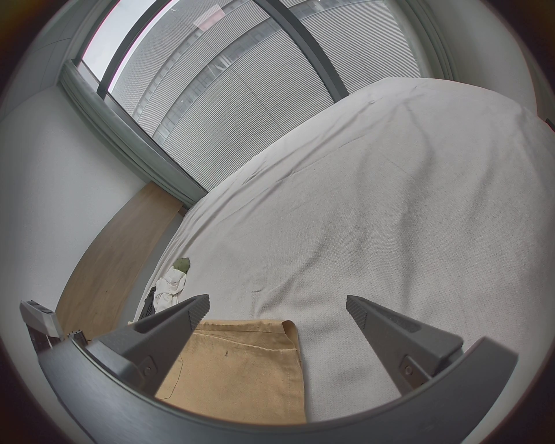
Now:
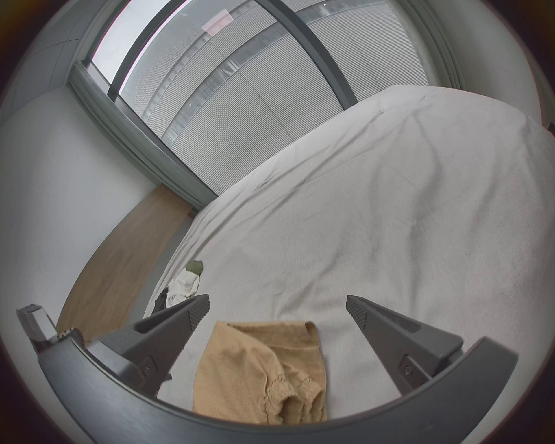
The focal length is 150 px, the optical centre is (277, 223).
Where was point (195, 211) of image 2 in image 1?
[186, 208]
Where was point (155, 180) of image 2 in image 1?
[145, 178]
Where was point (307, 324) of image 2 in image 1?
[284, 323]
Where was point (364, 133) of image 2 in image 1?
[353, 122]
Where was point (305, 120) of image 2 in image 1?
[296, 114]
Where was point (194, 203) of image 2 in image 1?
[185, 200]
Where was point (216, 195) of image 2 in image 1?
[206, 192]
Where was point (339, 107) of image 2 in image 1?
[330, 100]
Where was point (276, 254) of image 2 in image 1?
[259, 248]
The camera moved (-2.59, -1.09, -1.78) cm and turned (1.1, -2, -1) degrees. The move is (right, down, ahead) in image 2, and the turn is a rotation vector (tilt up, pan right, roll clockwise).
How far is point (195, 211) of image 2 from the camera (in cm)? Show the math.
Match in image 1: (186, 208)
Lens distortion: too large to triangulate
Depth by eye ≈ 138.7 cm
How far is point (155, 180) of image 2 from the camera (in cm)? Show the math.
Match in image 1: (145, 178)
Lens distortion: too large to triangulate
Depth by eye ≈ 113.5 cm
